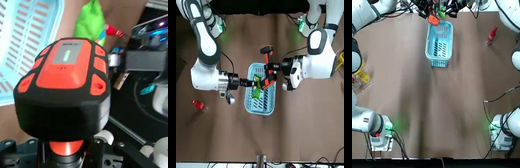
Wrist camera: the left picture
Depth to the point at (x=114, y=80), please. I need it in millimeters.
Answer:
The depth is 1402 millimeters.
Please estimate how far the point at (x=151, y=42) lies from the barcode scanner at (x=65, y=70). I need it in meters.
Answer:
Roughly 0.239 meters in a straight line.
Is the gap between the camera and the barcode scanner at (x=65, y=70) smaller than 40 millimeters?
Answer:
No
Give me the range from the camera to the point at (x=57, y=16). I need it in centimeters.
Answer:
33.7 centimeters or so.
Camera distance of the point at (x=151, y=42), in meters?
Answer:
Roughly 0.266 meters.
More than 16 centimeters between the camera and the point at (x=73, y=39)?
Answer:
No
